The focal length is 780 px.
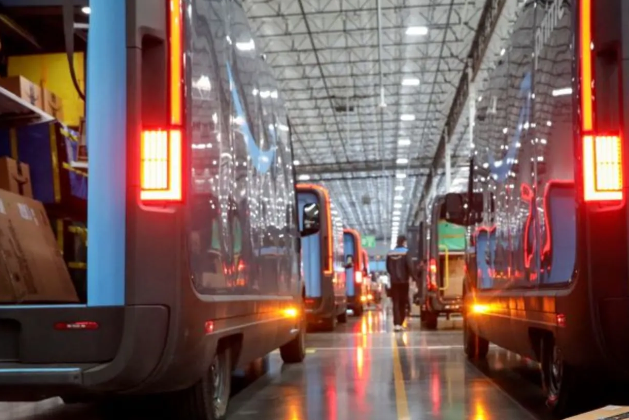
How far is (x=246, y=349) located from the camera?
5.28 m

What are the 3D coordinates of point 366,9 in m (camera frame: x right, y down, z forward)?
(1.54, -5.76, 22.67)

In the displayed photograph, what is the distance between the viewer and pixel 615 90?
3.58 metres

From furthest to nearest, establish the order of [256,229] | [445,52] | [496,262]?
[445,52]
[496,262]
[256,229]

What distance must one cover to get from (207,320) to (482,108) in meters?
5.17

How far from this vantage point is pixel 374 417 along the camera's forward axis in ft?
17.6

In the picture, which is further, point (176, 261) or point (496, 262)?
point (496, 262)

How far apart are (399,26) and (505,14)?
13.8 feet

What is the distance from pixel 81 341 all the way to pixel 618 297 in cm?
248

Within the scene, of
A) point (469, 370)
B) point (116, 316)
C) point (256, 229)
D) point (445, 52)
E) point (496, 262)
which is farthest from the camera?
point (445, 52)

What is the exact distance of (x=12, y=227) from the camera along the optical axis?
4791 mm

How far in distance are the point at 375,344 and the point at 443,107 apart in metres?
22.1

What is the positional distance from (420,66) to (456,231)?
39.1 feet

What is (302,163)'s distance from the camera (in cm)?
4258

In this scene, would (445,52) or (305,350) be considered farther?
(445,52)

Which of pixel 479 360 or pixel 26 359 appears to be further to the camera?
pixel 479 360

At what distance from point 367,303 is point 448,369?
2820 cm

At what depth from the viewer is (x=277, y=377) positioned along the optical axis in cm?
806

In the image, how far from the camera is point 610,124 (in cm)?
357

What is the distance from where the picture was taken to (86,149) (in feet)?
13.5

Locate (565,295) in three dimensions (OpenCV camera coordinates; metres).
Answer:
(1.30, 0.44, 3.90)

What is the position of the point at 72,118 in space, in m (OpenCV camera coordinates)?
(-1.79, -0.68, 6.19)

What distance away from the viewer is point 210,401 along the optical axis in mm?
4700
